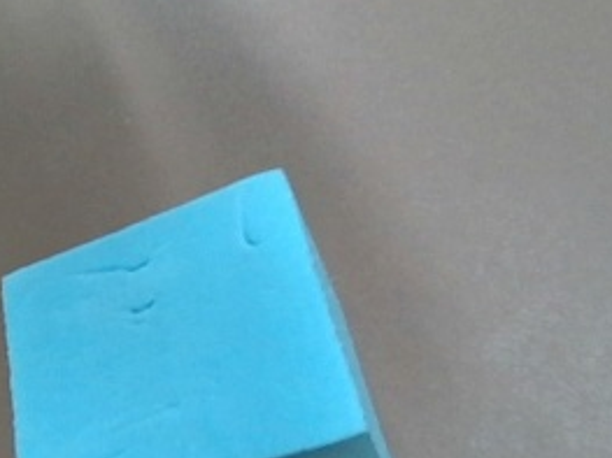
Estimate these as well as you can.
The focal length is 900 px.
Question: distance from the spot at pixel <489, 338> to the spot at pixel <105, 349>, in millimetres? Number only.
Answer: 95

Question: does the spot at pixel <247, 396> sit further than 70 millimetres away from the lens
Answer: Yes

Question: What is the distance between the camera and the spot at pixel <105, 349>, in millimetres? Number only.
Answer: 171

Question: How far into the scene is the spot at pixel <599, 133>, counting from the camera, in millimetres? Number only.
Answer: 244

